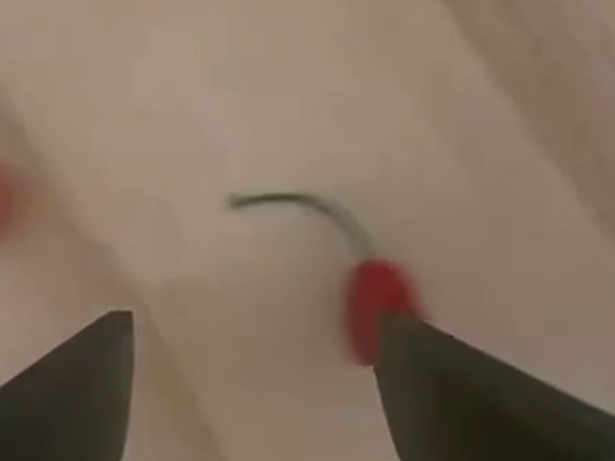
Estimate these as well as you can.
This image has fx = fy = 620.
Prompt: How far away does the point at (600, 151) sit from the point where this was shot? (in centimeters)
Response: 16.3

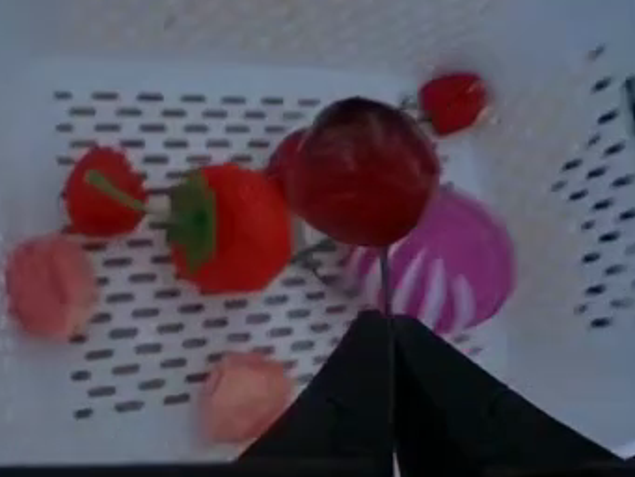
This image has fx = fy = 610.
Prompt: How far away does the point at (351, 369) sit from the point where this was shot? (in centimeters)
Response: 8.1

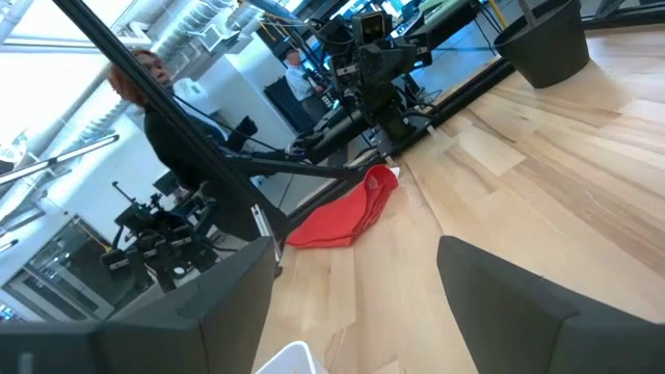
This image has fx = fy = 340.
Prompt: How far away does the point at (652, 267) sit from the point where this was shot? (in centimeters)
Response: 23.1

